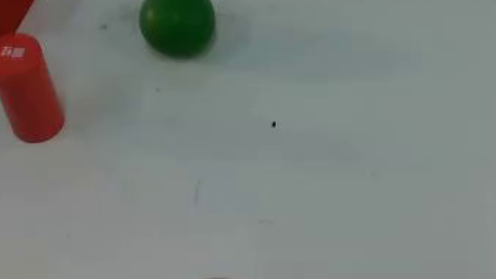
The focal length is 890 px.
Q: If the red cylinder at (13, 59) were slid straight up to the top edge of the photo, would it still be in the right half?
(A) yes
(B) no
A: (B)
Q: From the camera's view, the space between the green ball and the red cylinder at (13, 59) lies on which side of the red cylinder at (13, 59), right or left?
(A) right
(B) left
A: (A)
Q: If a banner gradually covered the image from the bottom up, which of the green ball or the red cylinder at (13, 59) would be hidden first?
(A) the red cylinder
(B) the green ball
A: (A)
